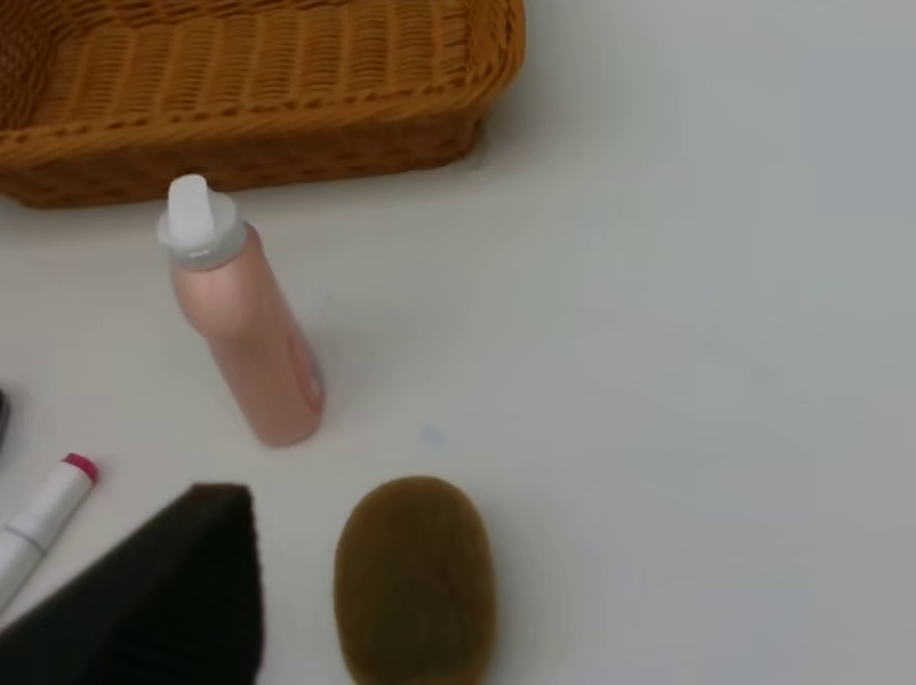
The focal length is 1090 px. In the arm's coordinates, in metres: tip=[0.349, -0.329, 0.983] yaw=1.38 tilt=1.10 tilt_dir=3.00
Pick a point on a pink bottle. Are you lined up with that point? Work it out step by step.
Pink bottle: at (245, 332)
Spot straight below the gripper: below the picture
Error right in the picture: about -0.140 m
Error up in the picture: about 0.178 m
Picture right, in the arm's axes = (cos(yaw), sin(yaw)) = (cos(1.38), sin(1.38)) = (0.190, 0.982)
Picture up, in the arm's axes = (-sin(yaw), cos(yaw)) = (-0.982, 0.190)
Move = error right * picture right + error up * picture up = -0.140 * (0.190, 0.982) + 0.178 * (-0.982, 0.190) = (-0.201, -0.104) m
Target = tip + move = (0.349, -0.329) + (-0.201, -0.104) = (0.148, -0.433) m
Length of the move = sqrt((-0.201)^2 + (-0.104)^2) = 0.226 m
Lined up (within 0.02 m)? 0.226 >= 0.02, so no
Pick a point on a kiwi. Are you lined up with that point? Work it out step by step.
Kiwi: at (414, 577)
Spot straight below the gripper: below the picture
Error right in the picture: about -0.082 m
Error up in the picture: about 0.101 m
Picture right, in the arm's axes = (cos(yaw), sin(yaw)) = (cos(1.38), sin(1.38)) = (0.190, 0.982)
Picture up, in the arm's axes = (-sin(yaw), cos(yaw)) = (-0.982, 0.190)
Move = error right * picture right + error up * picture up = -0.082 * (0.190, 0.982) + 0.101 * (-0.982, 0.190) = (-0.115, -0.061) m
Target = tip + move = (0.349, -0.329) + (-0.115, -0.061) = (0.234, -0.390) m
Length of the move = sqrt((-0.115)^2 + (-0.061)^2) = 0.130 m
Lined up (within 0.02 m)? 0.130 >= 0.02, so no
